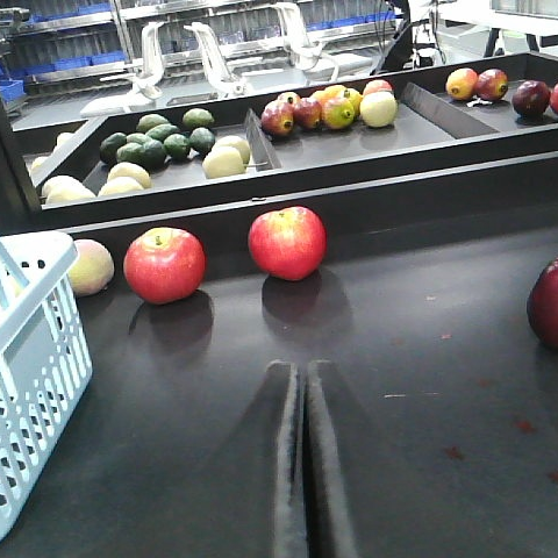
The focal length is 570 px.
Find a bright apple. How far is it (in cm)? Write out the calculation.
Location: (165, 260)
Edge pixels: (126, 277), (203, 251)
Apparent size = √((203 − 126)² + (277 − 251)²) = 81 px
Real size ≈ 9.8 cm
Depth = focal length × real size ÷ apparent size = 570 × 9.8 ÷ 81 = 69.0 cm
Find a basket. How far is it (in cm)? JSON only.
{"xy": [9, 353], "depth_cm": 43.6}
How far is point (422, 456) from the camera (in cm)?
45.1
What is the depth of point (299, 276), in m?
0.728
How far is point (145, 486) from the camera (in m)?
0.464
